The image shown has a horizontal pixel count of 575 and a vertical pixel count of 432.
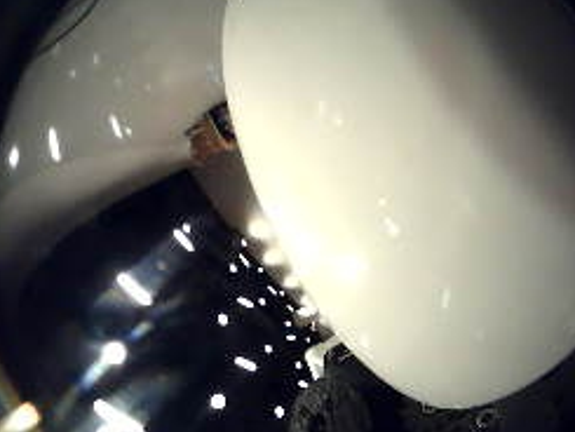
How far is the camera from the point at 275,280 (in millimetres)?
7060

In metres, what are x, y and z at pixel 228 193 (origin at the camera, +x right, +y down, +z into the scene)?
(-2.033, -0.750, 6.038)

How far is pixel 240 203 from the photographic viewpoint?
6.13 metres

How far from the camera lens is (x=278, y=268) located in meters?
6.83

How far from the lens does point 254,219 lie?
247.42 inches

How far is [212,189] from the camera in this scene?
19.769 ft

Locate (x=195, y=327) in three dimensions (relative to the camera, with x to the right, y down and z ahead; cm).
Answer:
(-194.3, 225.4, 310.6)

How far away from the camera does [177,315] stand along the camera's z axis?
9.580 feet

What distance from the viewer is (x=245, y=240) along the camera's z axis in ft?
21.72

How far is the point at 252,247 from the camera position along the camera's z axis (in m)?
6.67

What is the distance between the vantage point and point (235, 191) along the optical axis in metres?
5.99

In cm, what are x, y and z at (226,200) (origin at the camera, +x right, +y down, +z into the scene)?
(-214.5, -51.8, 614.2)
